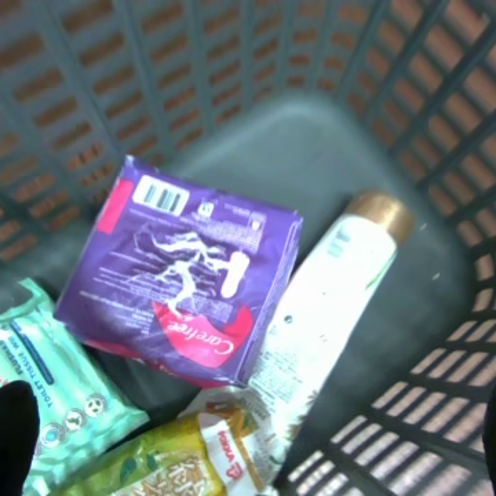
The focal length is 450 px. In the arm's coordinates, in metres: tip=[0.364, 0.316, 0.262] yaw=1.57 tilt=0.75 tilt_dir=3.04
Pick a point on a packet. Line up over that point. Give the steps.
Packet: at (18, 346)
Spot straight below the gripper: (223, 392)
Offset right in the picture ~ -0.134 m
Offset up in the picture ~ 0.027 m
Picture right, in the arm's axes = (cos(yaw), sin(yaw)) = (cos(1.57), sin(1.57)) = (0.001, 1.000)
Picture up, in the arm's axes = (-sin(yaw), cos(yaw)) = (-1.000, 0.001)
Move = offset right * picture right + offset up * picture up = -0.134 * (0.001, 1.000) + 0.027 * (-1.000, 0.001) = (-0.027, -0.134) m
Goal = tip + move = (0.364, 0.316) + (-0.027, -0.134) = (0.337, 0.182) m
Distance to move = sqrt((-0.027)**2 + (-0.134)**2) = 0.137 m
Lined up to begin with (within 0.02 m)? 0.137 >= 0.02, so no
